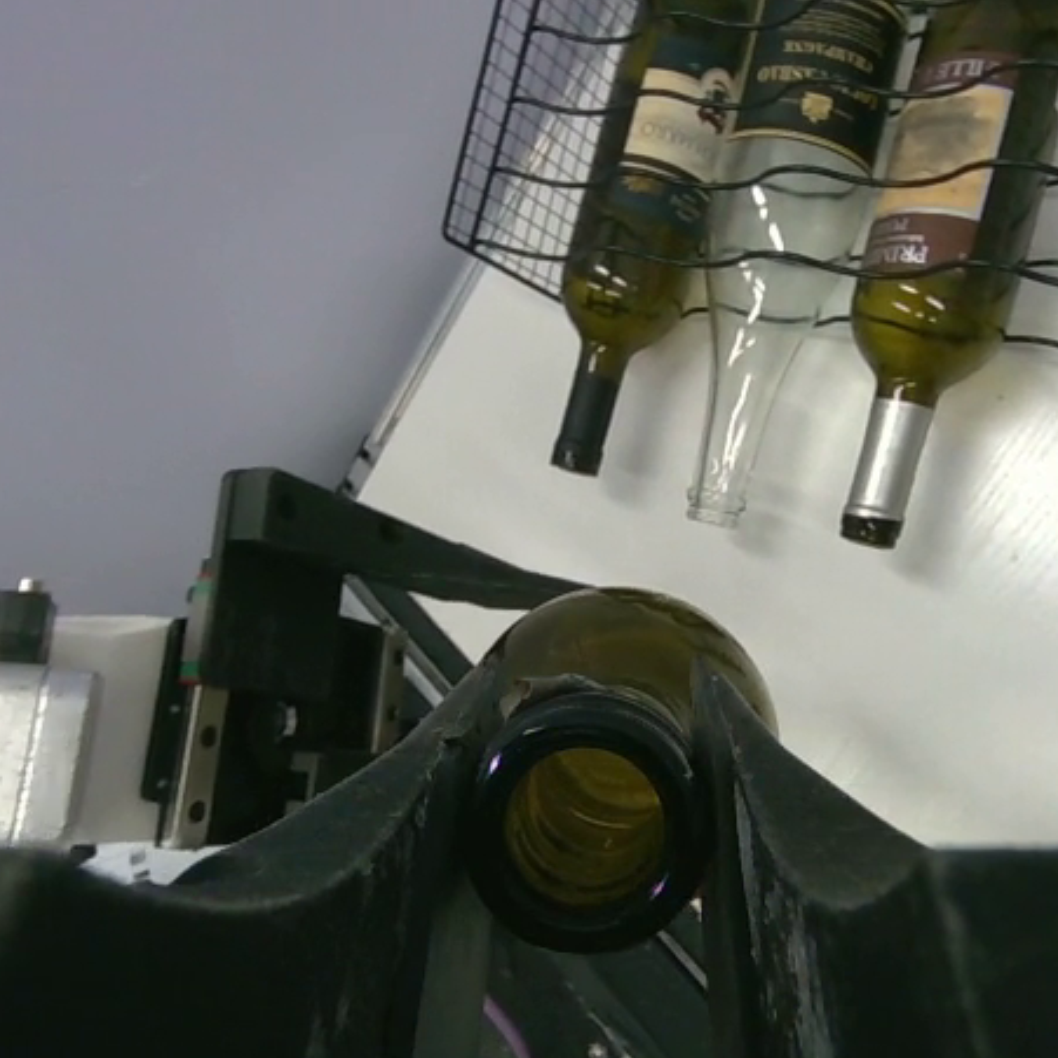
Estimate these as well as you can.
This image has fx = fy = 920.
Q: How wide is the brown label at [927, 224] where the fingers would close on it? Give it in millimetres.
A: The physical width of the brown label at [927, 224] comes out to 48 millimetres.
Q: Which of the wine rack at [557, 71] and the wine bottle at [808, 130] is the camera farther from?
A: Given the wine rack at [557, 71] and the wine bottle at [808, 130], the farther one from the lens is the wine rack.
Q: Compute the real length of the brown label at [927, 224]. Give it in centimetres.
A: The actual length of the brown label at [927, 224] is close to 9.9 centimetres.
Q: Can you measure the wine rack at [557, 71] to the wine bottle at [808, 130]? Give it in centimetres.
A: The distance separating the wine rack at [557, 71] and the wine bottle at [808, 130] is roughly 30.7 centimetres.
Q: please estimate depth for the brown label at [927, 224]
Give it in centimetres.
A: From the lens, the brown label at [927, 224] is about 40.6 centimetres away.
